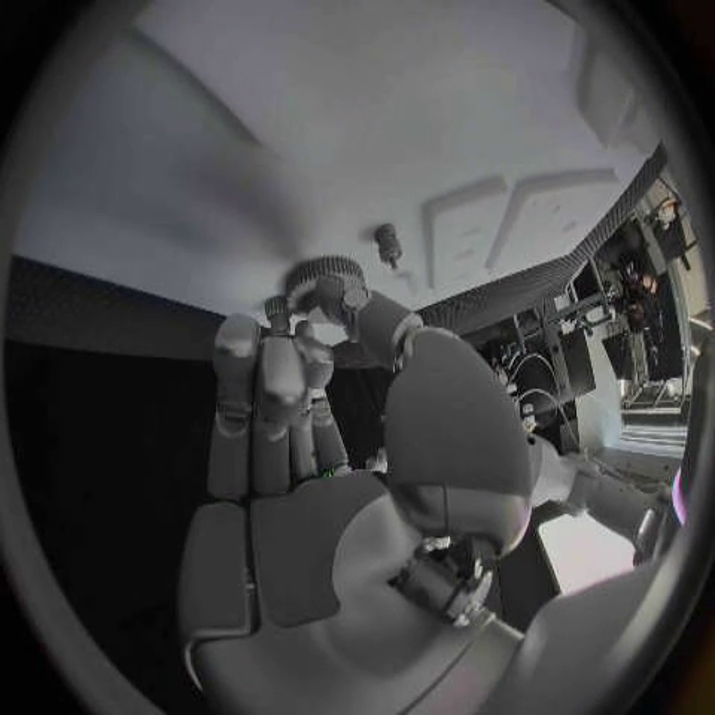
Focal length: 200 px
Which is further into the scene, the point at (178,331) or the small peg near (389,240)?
I'd go with the point at (178,331).
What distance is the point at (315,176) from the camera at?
The point at (315,176) sits about 7.1 cm away.
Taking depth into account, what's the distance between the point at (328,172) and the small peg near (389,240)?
I'd say 4.8 cm.
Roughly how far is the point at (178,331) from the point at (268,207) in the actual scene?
approx 14.1 cm
